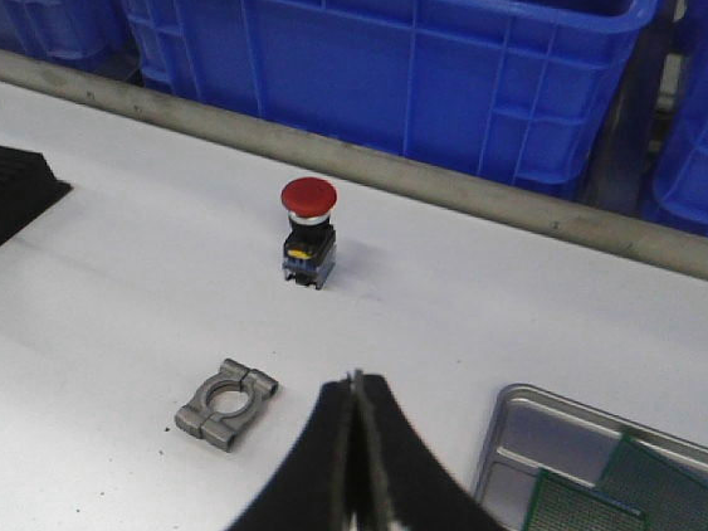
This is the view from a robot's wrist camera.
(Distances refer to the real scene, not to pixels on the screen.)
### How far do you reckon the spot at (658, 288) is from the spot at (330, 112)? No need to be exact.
12 inches.

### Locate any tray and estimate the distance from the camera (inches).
(535, 428), 15 inches

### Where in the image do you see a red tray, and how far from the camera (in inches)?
I can't find the red tray in this picture.

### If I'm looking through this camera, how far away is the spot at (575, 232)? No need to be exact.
20 inches.

